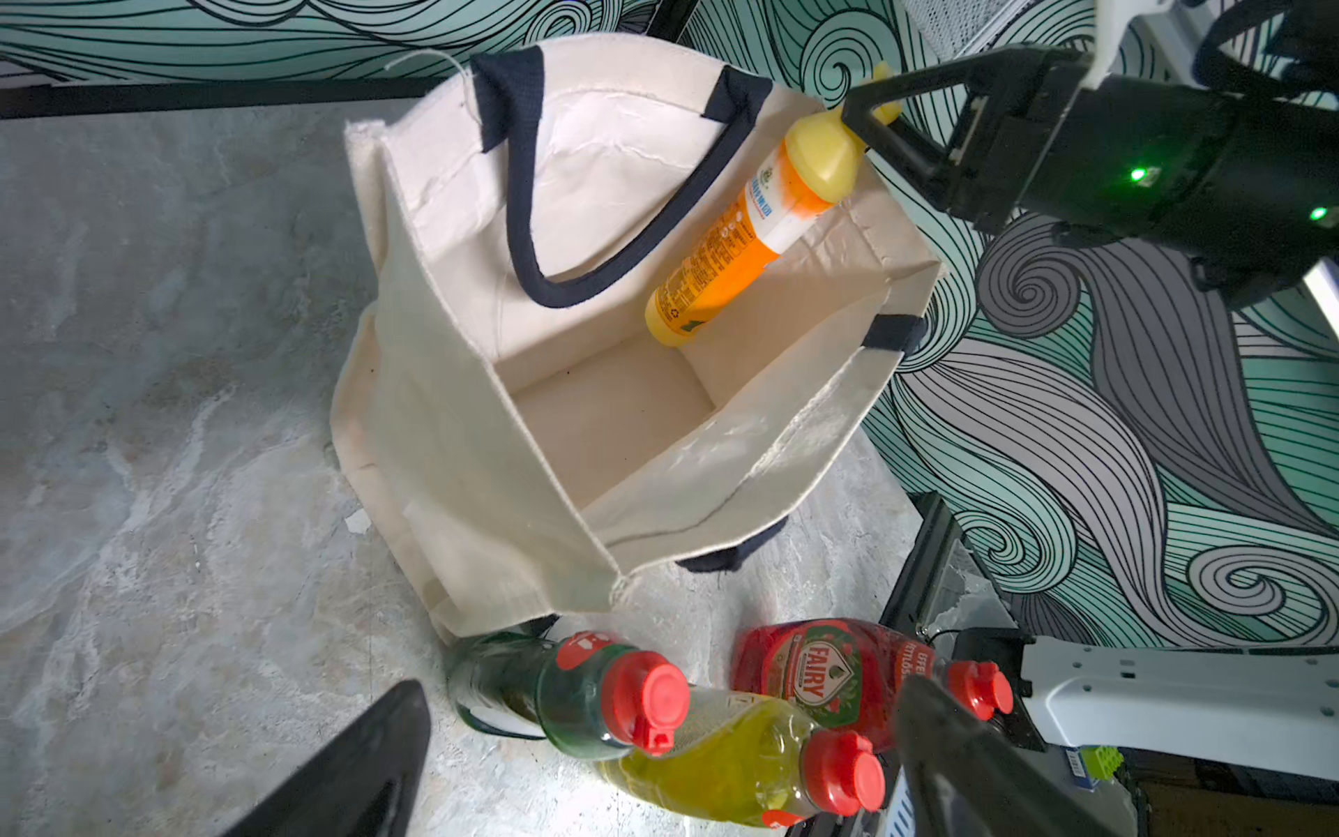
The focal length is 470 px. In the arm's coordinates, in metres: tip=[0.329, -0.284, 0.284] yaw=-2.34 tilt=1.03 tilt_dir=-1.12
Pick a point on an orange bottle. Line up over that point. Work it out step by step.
Orange bottle: at (724, 268)
Going straight down, the gripper lands at: (485, 684)
Error right in the image: about 0.119 m
Error up in the image: about 0.260 m
Image right, in the arm's axes = (cos(yaw), sin(yaw)) = (cos(-2.34), sin(-2.34)) = (-0.696, -0.718)
Image up, in the arm's axes = (-sin(yaw), cos(yaw)) = (0.718, -0.696)
Move = error right * image right + error up * image up = 0.119 * (-0.696, -0.718) + 0.260 * (0.718, -0.696) = (0.104, -0.266) m
New position = tip + move = (0.329, -0.284) + (0.104, -0.266) = (0.433, -0.550) m
Length of the move = sqrt(0.104^2 + (-0.266)^2) = 0.286 m
Lined up before the move (within 0.02 m)? 0.286 >= 0.02, so no
